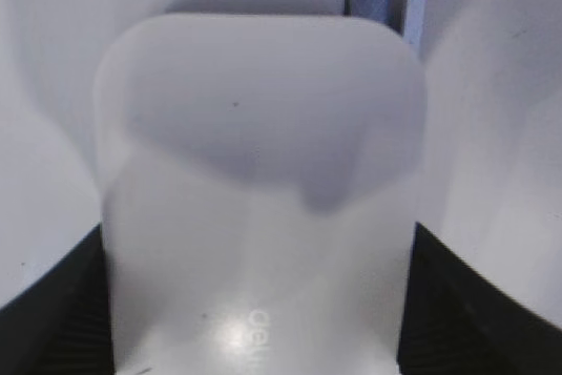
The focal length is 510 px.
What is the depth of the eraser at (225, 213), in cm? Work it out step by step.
Physical size ≈ 6.4 cm
Edge pixels: (103, 213), (414, 213)
Apparent size = 414 - 103 = 311 px
Depth = focal length × physical size / apparent size = 510 × 6.4 / 311 = 10.5 cm
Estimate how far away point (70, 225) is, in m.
0.135
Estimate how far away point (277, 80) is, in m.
0.100
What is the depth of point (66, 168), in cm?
12.9
